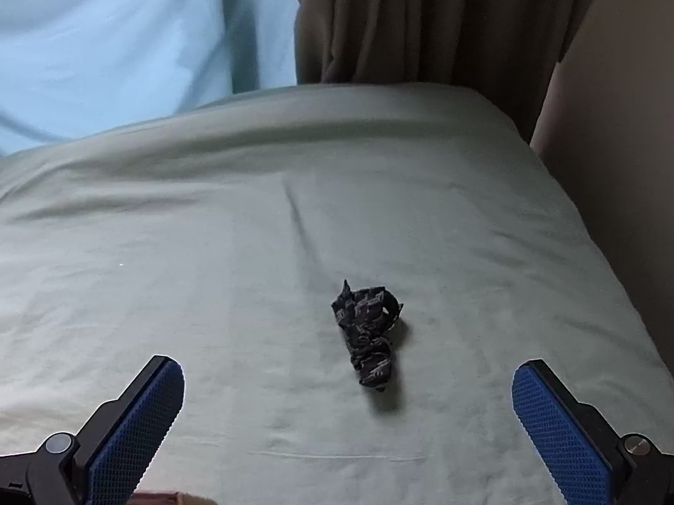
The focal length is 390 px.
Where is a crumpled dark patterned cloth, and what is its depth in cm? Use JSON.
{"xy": [367, 333], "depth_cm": 37.3}
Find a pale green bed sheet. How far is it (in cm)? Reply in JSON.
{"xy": [95, 274], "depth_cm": 43.6}
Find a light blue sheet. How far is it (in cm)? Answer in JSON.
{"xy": [81, 5], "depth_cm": 53.7}
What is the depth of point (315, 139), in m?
0.589
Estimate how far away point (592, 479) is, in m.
0.062
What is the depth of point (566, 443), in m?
0.076
